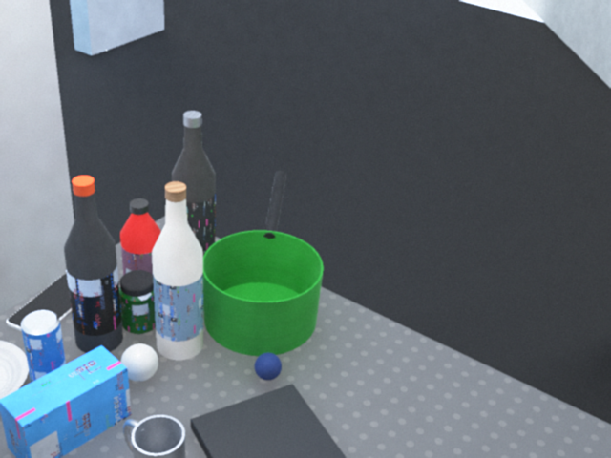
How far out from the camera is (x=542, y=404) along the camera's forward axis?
1.263 metres

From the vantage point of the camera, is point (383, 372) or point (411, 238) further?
point (411, 238)

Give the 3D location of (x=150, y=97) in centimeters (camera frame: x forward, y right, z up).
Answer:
(390.8, -75.3, 63.7)

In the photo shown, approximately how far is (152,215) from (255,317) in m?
1.870

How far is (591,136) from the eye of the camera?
3.860 meters

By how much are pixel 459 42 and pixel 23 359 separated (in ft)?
13.262

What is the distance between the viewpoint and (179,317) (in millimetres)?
1243

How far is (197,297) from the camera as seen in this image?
124.2 cm

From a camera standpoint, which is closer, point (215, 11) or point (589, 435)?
point (589, 435)

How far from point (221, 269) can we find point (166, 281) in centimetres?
21.1

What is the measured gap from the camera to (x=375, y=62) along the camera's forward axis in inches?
175.94

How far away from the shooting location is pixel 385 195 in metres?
3.287

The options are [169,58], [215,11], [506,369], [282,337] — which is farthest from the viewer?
[215,11]

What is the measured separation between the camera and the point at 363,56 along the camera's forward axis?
452.8 centimetres

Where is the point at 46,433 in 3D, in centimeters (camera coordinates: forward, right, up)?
(107.4, -34.6, -27.3)

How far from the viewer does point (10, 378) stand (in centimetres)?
122.6

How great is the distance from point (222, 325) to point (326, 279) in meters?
1.507
